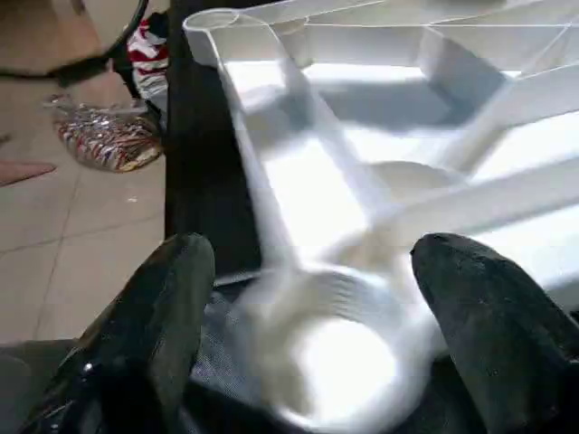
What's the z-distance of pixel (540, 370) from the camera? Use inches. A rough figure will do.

2

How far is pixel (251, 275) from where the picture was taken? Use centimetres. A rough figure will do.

17

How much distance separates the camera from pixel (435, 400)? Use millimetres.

125

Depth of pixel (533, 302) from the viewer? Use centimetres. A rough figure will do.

6

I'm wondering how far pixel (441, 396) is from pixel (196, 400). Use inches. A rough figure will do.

3

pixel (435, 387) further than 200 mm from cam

Nope

